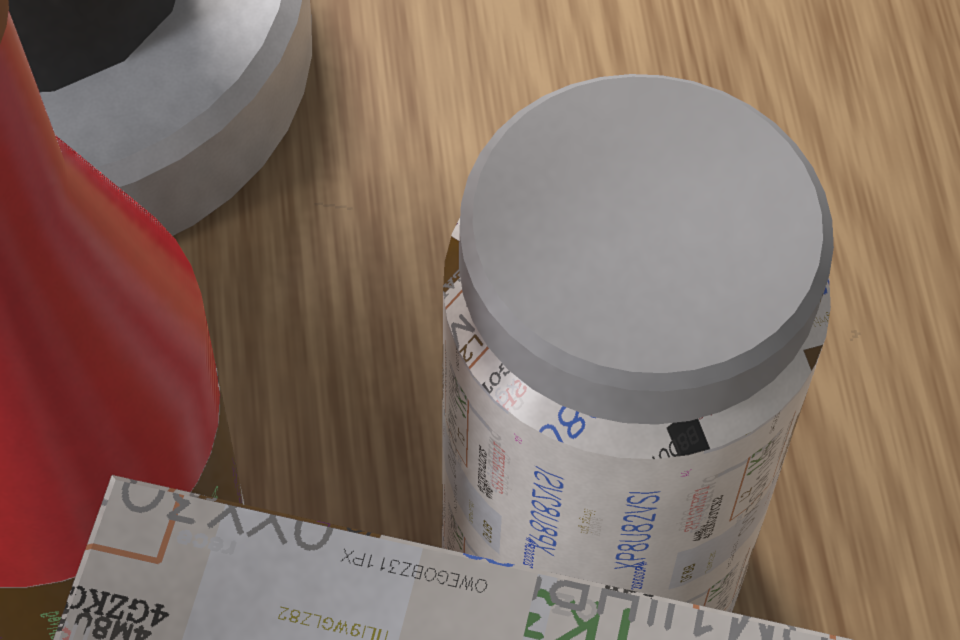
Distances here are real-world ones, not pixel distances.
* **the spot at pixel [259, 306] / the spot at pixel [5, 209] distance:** 21.3 centimeters
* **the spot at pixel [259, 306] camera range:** 46.2 centimeters
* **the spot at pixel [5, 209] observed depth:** 25.0 centimeters
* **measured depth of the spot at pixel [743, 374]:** 30.5 centimeters
